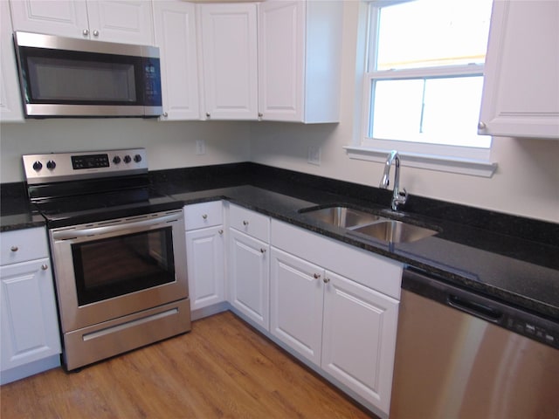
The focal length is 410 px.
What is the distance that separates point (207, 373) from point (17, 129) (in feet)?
5.87

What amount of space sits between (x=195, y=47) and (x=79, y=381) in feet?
6.78

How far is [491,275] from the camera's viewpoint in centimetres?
142

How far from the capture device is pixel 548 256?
1625mm

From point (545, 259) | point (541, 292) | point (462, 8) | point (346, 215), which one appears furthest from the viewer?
point (346, 215)

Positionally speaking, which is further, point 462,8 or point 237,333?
point 237,333

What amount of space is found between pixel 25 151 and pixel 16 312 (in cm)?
96

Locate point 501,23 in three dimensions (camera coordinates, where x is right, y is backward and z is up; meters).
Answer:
(0.78, -1.45, 0.65)

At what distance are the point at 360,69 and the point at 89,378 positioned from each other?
2323mm

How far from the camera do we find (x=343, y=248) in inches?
74.1

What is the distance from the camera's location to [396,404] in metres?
1.75

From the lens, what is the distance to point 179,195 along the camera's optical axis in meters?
2.60

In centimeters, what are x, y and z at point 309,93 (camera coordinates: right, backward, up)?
(17, -240, 67)

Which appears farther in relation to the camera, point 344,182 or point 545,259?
point 344,182

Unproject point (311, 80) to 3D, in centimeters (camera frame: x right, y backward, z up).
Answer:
(18, -238, 74)

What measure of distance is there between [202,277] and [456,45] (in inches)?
77.6

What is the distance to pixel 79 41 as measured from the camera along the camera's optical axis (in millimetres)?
2182

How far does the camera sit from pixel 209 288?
9.04 ft

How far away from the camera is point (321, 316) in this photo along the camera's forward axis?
2.08 metres

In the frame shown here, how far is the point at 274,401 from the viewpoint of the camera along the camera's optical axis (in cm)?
209

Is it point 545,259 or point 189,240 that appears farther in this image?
point 189,240

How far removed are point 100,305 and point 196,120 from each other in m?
1.31

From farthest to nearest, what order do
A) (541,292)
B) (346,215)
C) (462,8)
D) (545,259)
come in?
1. (346,215)
2. (462,8)
3. (545,259)
4. (541,292)
